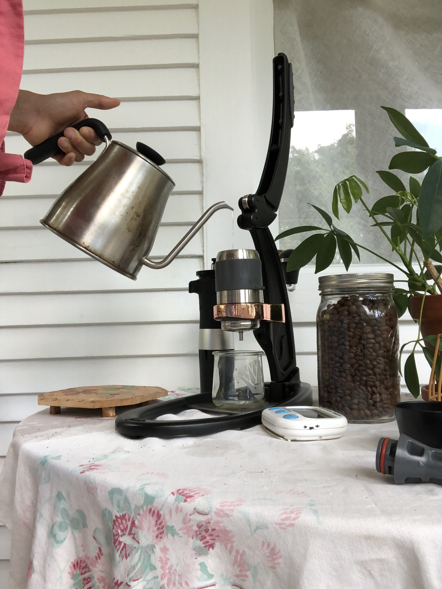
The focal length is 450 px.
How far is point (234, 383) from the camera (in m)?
0.75
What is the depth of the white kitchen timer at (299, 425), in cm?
58.5
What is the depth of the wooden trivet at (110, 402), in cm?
83.5
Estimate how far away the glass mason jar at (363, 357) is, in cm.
70.1
